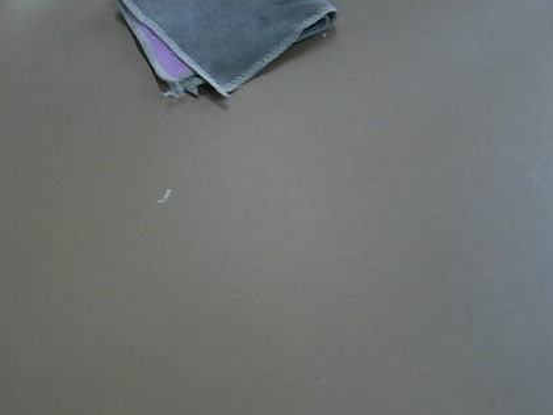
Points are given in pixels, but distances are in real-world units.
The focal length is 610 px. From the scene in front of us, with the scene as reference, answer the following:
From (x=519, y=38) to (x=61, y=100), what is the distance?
1.036 feet

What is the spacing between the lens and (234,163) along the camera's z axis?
1.257 feet

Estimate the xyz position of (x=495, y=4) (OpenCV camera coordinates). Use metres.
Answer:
(0.154, -0.143, 0.451)

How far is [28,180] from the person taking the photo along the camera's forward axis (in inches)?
15.00

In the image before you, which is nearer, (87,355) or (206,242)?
(87,355)

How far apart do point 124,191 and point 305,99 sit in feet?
0.440

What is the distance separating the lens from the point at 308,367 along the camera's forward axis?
12.29 inches

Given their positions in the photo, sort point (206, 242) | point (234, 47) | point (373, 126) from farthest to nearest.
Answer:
point (234, 47), point (373, 126), point (206, 242)

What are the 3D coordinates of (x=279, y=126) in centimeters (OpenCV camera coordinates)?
(0.1, -5.2, 39.8)

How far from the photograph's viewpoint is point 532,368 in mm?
310

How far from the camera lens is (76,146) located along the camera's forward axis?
1.294ft

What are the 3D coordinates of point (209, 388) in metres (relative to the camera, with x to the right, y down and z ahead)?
(-0.034, 0.093, 0.307)

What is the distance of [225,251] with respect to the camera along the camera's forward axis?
1.148 feet

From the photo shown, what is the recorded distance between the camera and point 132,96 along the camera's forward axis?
0.417 meters

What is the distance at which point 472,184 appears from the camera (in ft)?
1.213

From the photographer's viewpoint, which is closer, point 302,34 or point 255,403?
point 255,403

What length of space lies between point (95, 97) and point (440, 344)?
0.903ft

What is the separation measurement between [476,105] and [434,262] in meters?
0.118

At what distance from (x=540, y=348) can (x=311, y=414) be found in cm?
12.0

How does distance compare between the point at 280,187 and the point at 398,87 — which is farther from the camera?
the point at 398,87

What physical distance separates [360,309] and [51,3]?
1.116ft

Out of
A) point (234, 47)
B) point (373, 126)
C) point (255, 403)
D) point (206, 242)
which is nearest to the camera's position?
point (255, 403)

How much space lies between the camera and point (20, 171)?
0.385 meters
